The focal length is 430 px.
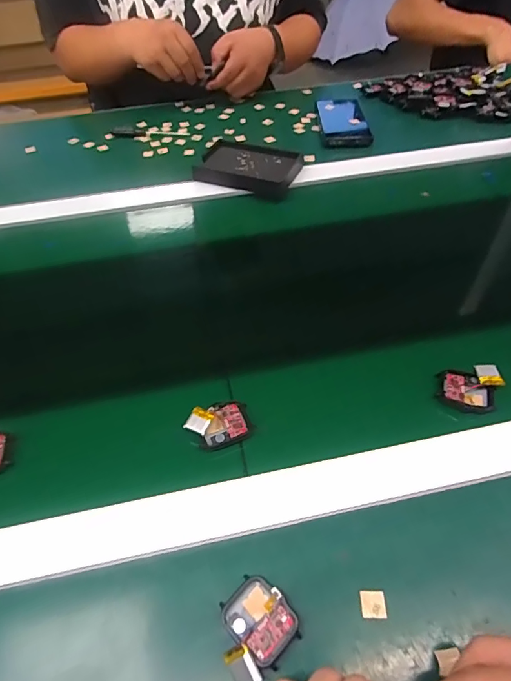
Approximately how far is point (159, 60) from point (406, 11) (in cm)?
68.8

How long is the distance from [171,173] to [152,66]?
24.2cm

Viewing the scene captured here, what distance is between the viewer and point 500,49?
37.37 inches

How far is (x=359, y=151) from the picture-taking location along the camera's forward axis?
0.676 meters

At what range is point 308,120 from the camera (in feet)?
2.448

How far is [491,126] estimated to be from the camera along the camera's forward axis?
2.357 ft

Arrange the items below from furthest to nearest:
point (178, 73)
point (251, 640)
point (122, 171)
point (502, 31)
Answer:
point (502, 31) → point (178, 73) → point (122, 171) → point (251, 640)

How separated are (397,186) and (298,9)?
21.64 inches

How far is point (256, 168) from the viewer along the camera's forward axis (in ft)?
1.999

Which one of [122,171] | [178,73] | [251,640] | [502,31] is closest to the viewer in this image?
[251,640]

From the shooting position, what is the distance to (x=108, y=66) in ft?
2.613

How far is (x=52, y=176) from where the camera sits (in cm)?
67.0

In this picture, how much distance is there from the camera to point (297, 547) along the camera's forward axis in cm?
52.6

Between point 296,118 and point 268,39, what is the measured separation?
172mm

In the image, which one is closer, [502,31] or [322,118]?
[322,118]

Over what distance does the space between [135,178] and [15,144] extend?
0.790ft

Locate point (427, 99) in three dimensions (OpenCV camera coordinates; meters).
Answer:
(0.293, -0.411, 0.737)

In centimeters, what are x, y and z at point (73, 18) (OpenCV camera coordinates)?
(-35.2, -62.2, 83.4)

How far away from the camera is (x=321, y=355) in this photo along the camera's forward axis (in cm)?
74.8

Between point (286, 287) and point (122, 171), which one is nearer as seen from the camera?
point (122, 171)

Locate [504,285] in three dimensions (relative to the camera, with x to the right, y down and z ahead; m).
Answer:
(0.472, -0.104, 0.817)

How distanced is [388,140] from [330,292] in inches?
10.12

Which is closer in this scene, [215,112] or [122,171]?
[122,171]
